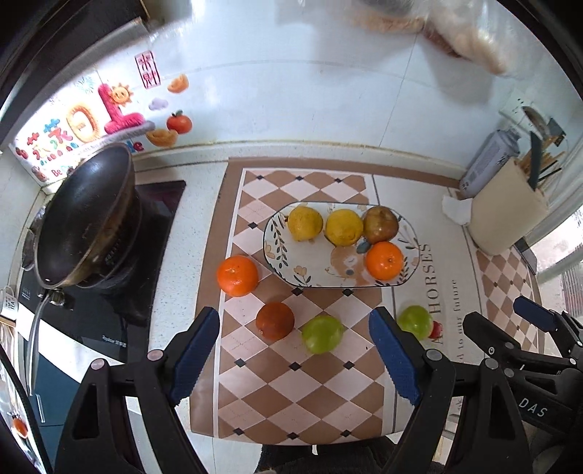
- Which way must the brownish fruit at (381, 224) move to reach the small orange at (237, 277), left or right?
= left
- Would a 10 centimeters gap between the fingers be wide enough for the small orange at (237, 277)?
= Yes.
